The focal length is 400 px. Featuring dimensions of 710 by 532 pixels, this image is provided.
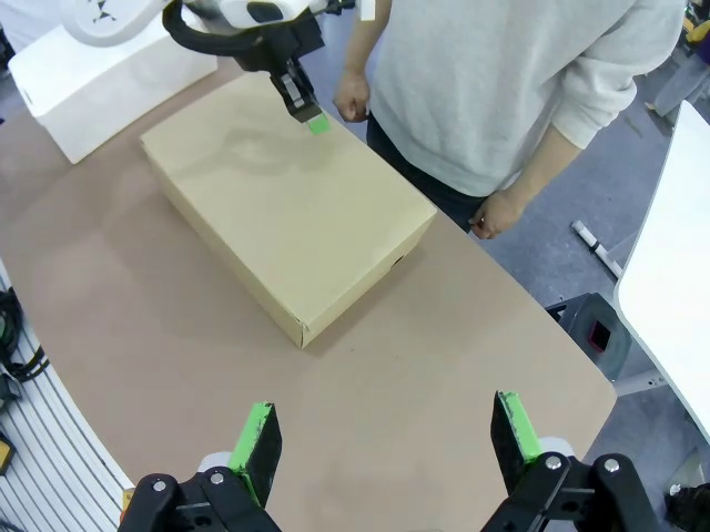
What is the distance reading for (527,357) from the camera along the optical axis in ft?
1.630

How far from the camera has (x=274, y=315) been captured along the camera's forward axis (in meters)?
0.469

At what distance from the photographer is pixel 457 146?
0.590m

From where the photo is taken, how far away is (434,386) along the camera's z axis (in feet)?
1.579

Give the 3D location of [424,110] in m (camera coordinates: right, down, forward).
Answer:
(0.125, -0.264, 0.588)

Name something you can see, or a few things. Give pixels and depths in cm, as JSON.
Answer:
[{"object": "box", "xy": [282, 205], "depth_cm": 43.0}]

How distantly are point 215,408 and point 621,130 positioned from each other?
253.0cm

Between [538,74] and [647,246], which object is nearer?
[538,74]

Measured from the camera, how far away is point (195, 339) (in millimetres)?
488

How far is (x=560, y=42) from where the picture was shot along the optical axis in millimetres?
367

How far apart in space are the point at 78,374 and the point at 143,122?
42.5 centimetres

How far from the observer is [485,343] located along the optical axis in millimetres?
502

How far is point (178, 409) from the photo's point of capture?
45.7 centimetres

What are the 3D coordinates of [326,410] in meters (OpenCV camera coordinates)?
(-0.021, 0.157, 0.467)

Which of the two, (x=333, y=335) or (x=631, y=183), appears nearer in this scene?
(x=333, y=335)

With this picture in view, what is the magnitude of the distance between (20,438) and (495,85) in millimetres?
848

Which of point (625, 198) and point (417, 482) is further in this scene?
point (625, 198)

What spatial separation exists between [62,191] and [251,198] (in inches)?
15.69
